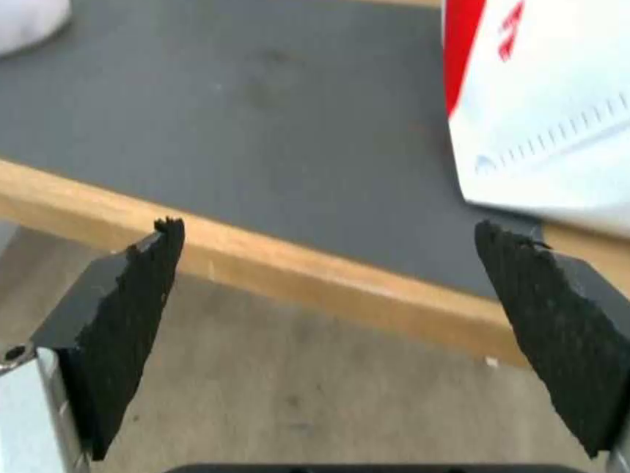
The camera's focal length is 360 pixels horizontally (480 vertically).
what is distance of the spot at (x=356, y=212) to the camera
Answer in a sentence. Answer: The spot at (x=356, y=212) has a depth from the camera of 23.8 cm.
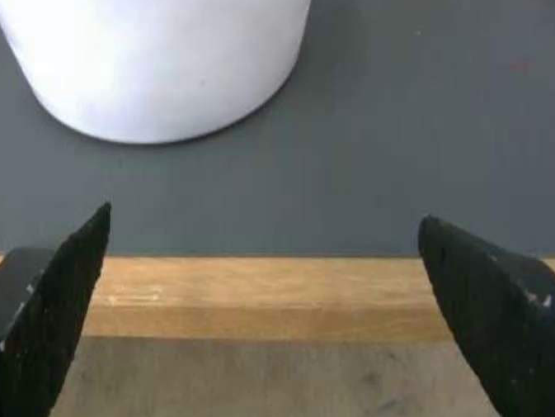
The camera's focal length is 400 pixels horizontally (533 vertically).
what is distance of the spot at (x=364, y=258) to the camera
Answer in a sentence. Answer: The spot at (x=364, y=258) has a depth from the camera of 19.9 cm.
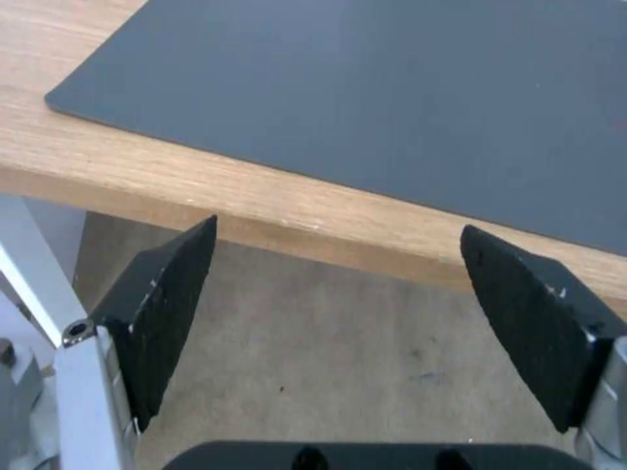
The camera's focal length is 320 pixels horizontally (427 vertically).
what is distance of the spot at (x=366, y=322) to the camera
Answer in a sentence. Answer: The spot at (x=366, y=322) has a depth from the camera of 102.3 cm.
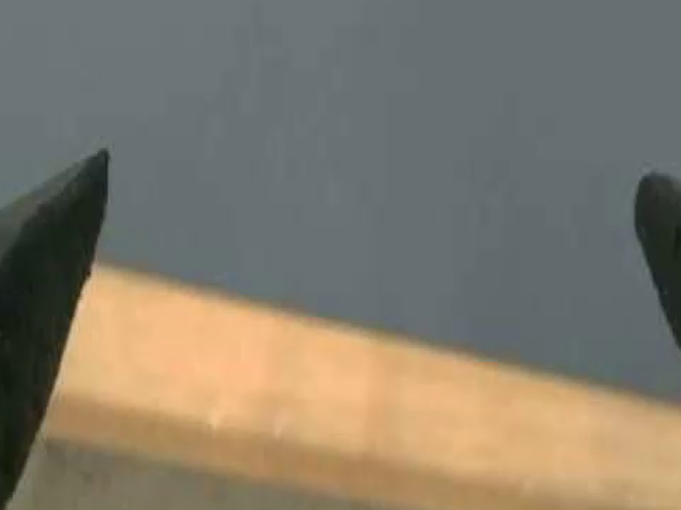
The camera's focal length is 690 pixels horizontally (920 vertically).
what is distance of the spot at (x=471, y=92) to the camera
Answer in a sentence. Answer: The spot at (x=471, y=92) has a depth from the camera of 30.7 cm.
